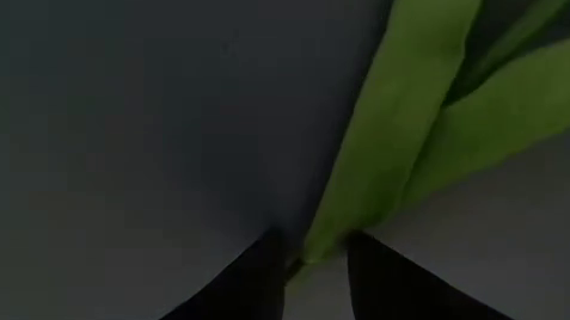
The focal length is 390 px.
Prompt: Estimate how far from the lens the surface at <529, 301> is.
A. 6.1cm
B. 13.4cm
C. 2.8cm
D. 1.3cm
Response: B.

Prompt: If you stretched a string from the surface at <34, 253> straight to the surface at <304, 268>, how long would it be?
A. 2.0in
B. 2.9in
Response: B.

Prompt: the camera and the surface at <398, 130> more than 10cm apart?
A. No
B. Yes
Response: A.

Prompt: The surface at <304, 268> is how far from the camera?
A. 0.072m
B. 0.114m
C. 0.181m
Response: B.

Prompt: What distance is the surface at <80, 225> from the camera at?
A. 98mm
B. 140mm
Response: A.

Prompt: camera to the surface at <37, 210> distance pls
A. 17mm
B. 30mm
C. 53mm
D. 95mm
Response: D.

